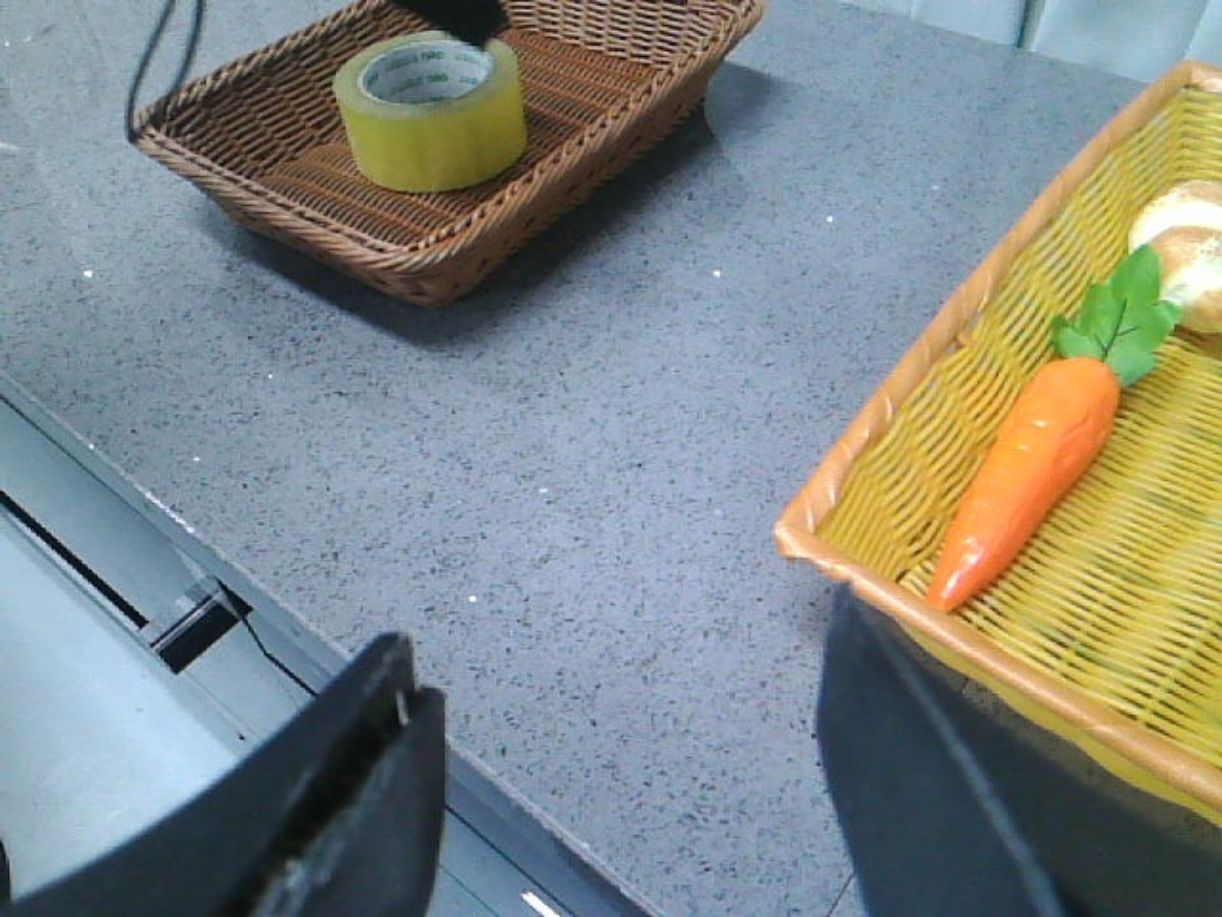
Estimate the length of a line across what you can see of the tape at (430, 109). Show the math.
Real span ≈ 10.5 cm
Edges: (345, 127), (522, 97)
Apparent span = √((522 − 345)² + (127 − 97)²) = 180 px
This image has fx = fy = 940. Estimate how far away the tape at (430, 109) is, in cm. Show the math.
Depth = focal length × real span ÷ apparent span = 940 × 10.5 ÷ 180 = 54.8 cm
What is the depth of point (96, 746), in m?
1.228
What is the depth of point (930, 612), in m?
0.299
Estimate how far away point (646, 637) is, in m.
0.378
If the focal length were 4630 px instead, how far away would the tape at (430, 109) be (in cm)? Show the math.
Depth = focal length × real span ÷ apparent span = 4630 × 10.5 ÷ 180 = 270.1 cm
